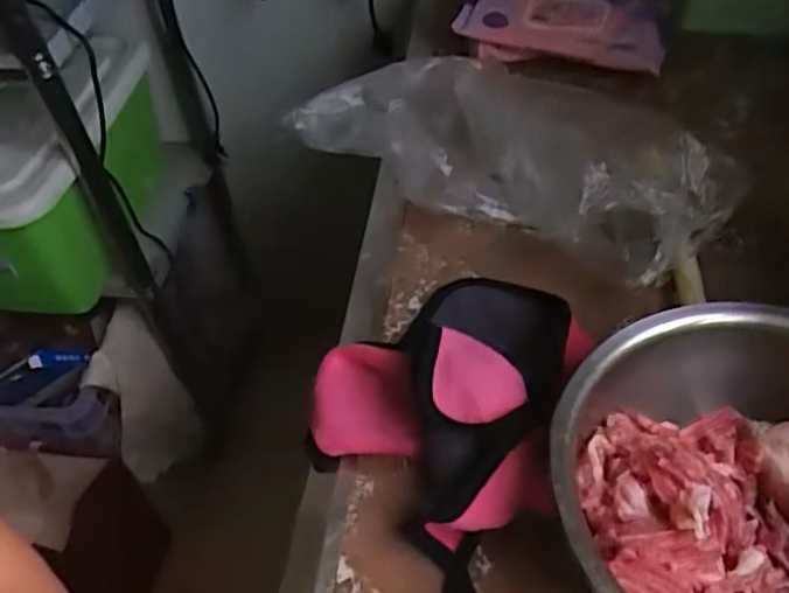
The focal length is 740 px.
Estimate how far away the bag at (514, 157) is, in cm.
61.3
